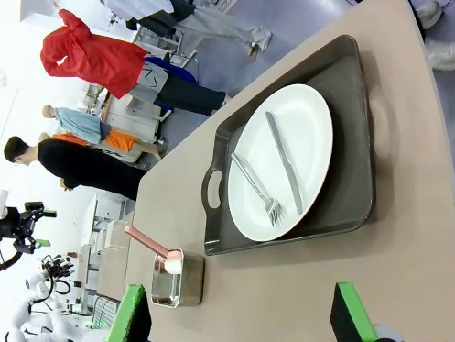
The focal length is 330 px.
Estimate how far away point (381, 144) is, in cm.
38.0
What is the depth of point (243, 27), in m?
2.24
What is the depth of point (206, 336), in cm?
62.1
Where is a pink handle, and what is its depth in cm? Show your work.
Position in the image: (160, 250)
Opposite edges: (125, 227), (167, 255)
Apparent size = √((167 − 125)² + (255 − 227)²) = 50 px
Physical size ≈ 11.0 cm
Depth = focal length × physical size ÷ apparent size = 330 × 11.0 ÷ 50 = 72.6 cm
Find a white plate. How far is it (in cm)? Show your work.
Position in the image: (300, 113)
Opposite edges: (257, 240), (303, 85)
Apparent size = √((303 − 257)² + (240 − 85)²) = 162 px
Physical size ≈ 25.3 cm
Depth = focal length × physical size ÷ apparent size = 330 × 25.3 ÷ 162 = 51.5 cm
